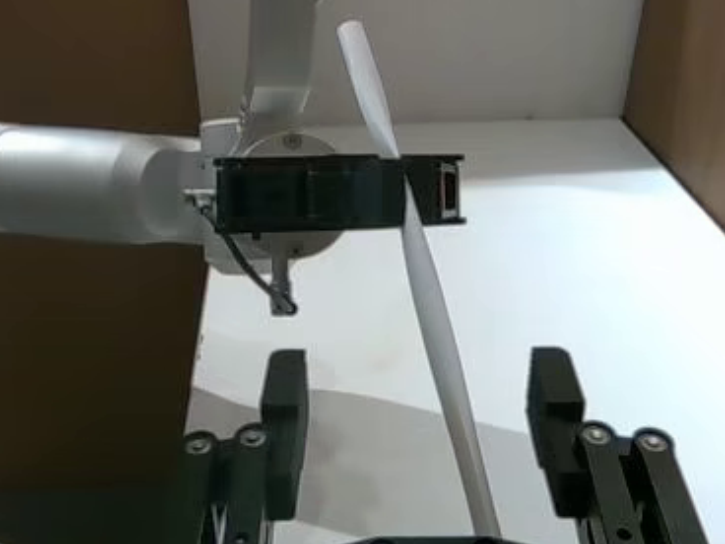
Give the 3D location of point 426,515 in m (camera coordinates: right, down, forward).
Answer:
(0.039, 0.148, 0.481)

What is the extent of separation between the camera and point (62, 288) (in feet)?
3.357

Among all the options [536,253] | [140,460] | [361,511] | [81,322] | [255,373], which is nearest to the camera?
[361,511]

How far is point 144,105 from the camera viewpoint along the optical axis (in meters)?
0.806

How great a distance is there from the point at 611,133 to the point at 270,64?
615 mm

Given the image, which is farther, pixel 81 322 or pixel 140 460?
pixel 140 460

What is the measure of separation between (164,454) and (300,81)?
3.262 ft

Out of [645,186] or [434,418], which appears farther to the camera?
[645,186]

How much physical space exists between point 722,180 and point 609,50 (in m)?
0.244

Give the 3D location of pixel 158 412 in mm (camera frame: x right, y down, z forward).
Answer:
(-308, 212, 1192)

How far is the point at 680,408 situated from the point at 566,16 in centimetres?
50.8

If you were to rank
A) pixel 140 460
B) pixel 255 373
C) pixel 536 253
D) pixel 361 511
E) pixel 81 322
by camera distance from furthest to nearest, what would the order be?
pixel 140 460 → pixel 81 322 → pixel 536 253 → pixel 255 373 → pixel 361 511

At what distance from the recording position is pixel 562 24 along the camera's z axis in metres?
0.883

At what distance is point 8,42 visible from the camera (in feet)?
2.479

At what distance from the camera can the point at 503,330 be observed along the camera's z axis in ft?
2.046

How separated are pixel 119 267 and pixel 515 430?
64.2cm

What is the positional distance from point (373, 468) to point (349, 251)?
23.2 cm

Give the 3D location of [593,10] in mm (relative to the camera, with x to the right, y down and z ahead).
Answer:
(269, -303, 875)

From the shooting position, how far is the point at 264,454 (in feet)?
0.490

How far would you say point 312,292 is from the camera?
64.9 centimetres

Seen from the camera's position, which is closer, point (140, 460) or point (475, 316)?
point (475, 316)

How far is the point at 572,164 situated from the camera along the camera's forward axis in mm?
831

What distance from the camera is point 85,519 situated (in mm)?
1286
